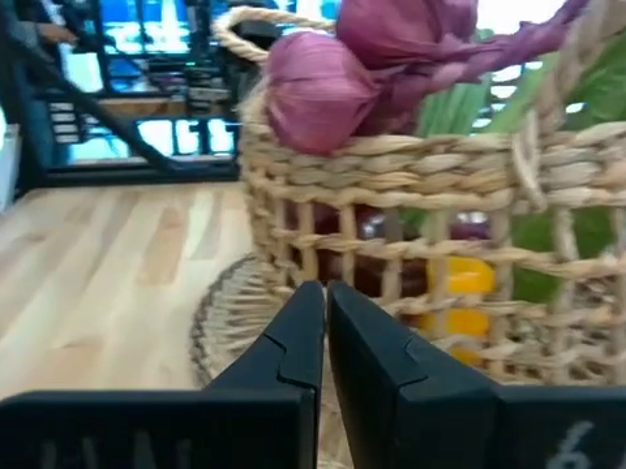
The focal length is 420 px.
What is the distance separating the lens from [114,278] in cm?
43.0

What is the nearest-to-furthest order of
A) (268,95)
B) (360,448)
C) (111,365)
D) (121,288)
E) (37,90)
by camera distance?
(360,448) < (268,95) < (111,365) < (121,288) < (37,90)

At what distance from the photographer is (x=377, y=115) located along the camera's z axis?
195 millimetres

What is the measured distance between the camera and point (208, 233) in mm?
532

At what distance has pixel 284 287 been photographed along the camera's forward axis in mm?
248

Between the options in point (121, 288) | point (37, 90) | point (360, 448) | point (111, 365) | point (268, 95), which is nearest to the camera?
point (360, 448)

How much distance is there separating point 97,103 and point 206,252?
0.353m

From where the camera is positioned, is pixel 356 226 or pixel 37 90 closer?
pixel 356 226

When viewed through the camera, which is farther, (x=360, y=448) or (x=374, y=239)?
(x=374, y=239)

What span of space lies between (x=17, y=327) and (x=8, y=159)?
0.368 m

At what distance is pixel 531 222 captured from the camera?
175mm

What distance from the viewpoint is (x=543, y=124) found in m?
0.164

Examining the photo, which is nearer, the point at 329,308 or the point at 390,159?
the point at 329,308

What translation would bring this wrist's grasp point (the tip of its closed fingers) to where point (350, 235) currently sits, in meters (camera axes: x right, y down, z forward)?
(0.012, -0.019, 0.090)

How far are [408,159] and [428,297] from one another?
6.1 centimetres

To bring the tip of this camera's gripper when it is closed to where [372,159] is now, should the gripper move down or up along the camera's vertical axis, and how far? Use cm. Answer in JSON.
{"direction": "up", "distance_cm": 5.1}

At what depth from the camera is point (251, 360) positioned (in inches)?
2.56

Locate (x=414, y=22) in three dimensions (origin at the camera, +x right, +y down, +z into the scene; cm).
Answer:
(4.1, -8.6, 17.4)

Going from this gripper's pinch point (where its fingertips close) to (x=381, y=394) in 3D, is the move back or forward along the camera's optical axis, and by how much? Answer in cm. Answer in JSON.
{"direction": "back", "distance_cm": 4.5}

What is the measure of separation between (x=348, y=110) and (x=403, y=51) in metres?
0.038

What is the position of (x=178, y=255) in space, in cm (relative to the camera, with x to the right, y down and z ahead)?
(-15.4, 2.5, 47.7)

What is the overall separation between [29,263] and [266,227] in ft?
1.144

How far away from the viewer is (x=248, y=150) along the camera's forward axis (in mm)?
249

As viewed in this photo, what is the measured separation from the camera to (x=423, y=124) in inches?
7.66

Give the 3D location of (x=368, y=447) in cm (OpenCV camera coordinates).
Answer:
(0.9, 3.7, 7.3)

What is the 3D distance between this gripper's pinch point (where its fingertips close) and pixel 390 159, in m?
0.088

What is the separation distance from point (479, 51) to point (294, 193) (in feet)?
0.337
